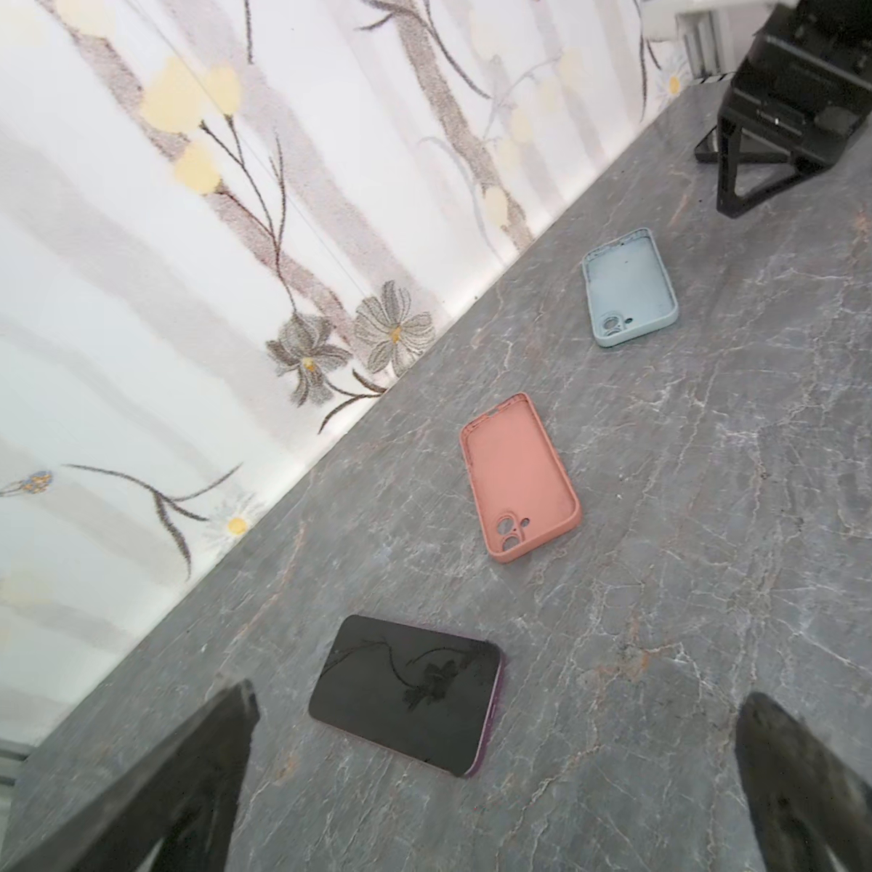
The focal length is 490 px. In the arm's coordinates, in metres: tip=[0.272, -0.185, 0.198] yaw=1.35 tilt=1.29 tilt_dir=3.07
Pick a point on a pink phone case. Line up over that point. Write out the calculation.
Pink phone case: pixel (527, 501)
Where the gripper would land: (693, 843)
Error right in the picture ~ -0.065 m
Error up in the picture ~ 0.201 m
Picture right, in the arm's axes = (cos(yaw), sin(yaw)) = (cos(1.35), sin(1.35)) = (0.219, 0.976)
Picture up, in the arm's axes = (-sin(yaw), cos(yaw)) = (-0.976, 0.219)
Move = error right * picture right + error up * picture up = -0.065 * (0.219, 0.976) + 0.201 * (-0.976, 0.219) = (-0.210, -0.019) m
Goal = tip + move = (0.272, -0.185) + (-0.210, -0.019) = (0.062, -0.204) m
Length of the move = sqrt((-0.210)**2 + (-0.019)**2) = 0.211 m
Already lined up (within 0.02 m)? 0.211 >= 0.02, so no
